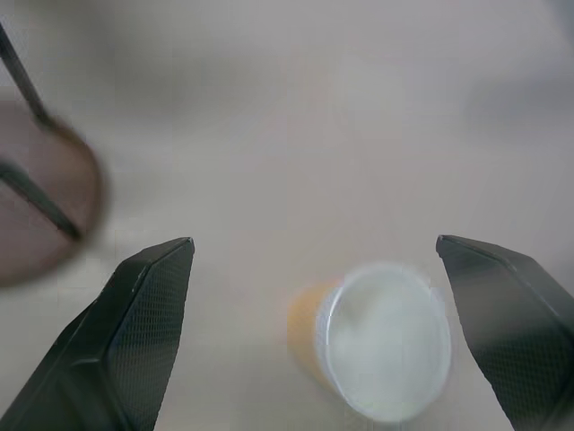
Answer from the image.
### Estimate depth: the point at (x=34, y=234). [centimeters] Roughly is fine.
That's 20 cm.

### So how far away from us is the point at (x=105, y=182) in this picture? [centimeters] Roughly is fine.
22 cm.

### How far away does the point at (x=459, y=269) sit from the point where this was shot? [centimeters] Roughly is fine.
9 cm.

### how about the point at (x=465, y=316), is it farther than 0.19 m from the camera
no

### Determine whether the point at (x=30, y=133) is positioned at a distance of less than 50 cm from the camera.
yes

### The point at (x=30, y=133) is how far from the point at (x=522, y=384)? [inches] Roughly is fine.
My estimate is 10 in.

